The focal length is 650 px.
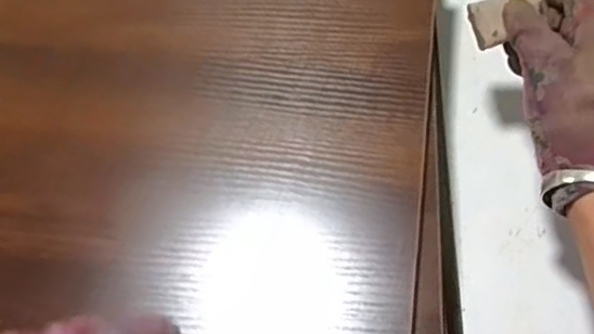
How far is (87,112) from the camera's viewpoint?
446 mm

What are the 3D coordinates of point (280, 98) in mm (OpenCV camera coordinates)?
(-9, -46, 430)

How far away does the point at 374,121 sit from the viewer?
416mm

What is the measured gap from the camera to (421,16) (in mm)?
440

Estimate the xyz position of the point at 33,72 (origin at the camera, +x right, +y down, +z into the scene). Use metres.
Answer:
(-0.173, -0.065, 0.460)

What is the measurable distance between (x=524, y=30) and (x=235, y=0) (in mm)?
202

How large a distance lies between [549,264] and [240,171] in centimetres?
23.8

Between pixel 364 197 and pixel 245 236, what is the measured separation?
0.247 feet

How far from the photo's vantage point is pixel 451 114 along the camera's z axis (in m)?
0.524

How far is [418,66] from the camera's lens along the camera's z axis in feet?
1.400

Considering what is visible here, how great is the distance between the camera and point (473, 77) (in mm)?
527

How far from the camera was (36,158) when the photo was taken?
1.441 feet

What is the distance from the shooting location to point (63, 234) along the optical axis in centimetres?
41.7

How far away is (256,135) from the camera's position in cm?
42.1

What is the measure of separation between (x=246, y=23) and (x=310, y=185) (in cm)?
12.9

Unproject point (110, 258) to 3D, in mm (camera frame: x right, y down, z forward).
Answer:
(-107, 53, 405)
